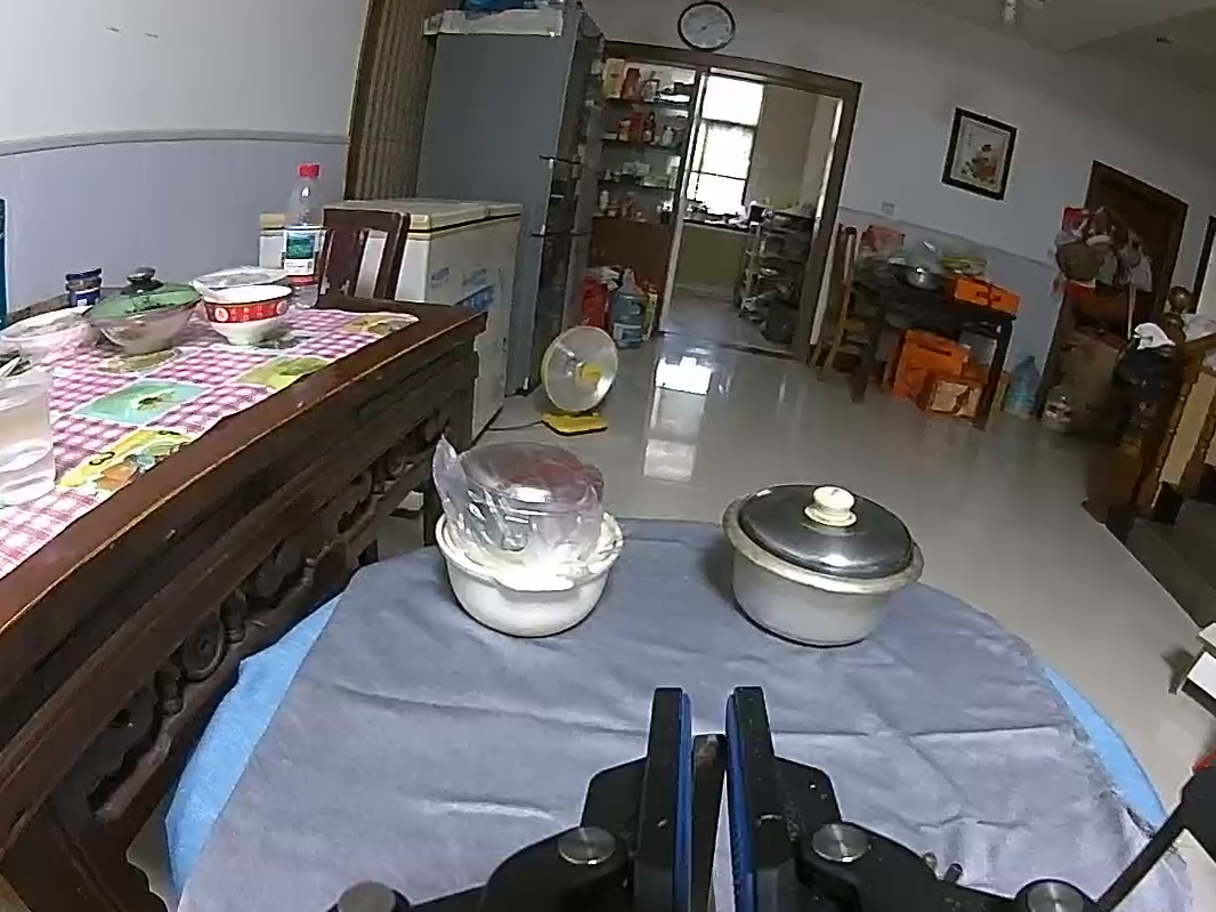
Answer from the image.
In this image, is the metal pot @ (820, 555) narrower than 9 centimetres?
No.
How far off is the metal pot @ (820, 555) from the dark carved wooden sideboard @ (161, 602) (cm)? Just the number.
58.2
